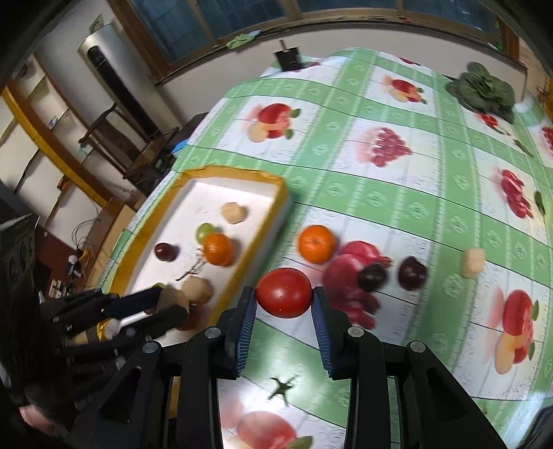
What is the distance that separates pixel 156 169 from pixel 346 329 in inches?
59.30

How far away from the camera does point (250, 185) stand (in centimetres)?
25.8

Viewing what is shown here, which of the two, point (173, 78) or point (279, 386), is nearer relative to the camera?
point (279, 386)

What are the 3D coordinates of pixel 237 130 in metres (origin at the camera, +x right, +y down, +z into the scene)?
(-0.076, -0.184, 0.327)

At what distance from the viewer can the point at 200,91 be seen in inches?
53.04

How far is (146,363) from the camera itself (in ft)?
0.176

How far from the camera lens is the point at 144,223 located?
26.3 cm

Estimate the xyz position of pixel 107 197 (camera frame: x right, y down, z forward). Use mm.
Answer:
(-1622, -377, 1451)

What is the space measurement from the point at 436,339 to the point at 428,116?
0.347 meters

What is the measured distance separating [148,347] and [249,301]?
5.5 centimetres

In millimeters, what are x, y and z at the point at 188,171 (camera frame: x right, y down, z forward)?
(-144, -102, 294)

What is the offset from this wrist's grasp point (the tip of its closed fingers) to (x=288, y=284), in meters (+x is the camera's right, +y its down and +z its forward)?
(0.002, -0.011, -0.018)

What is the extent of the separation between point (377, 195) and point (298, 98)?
23.0 centimetres

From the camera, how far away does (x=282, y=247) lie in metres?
0.226

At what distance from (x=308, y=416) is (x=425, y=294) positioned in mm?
151

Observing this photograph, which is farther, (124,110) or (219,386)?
(124,110)

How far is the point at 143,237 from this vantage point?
0.266 meters

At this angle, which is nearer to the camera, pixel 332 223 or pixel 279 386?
pixel 279 386

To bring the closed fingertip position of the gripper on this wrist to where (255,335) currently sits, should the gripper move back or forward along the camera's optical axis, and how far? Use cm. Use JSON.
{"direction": "forward", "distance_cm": 5.9}

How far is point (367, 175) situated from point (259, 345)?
22.3cm

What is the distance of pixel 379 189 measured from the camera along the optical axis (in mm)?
222

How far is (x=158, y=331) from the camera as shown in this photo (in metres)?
0.117

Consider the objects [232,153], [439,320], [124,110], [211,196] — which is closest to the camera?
[439,320]

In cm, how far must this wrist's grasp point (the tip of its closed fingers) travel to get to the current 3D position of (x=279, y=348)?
8.0

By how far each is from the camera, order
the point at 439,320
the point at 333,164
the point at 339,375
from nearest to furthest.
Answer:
the point at 339,375 → the point at 439,320 → the point at 333,164

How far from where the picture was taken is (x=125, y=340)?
89 millimetres

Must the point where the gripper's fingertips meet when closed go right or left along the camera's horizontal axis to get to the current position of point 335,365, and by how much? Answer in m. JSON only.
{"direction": "right", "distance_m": 0.018}
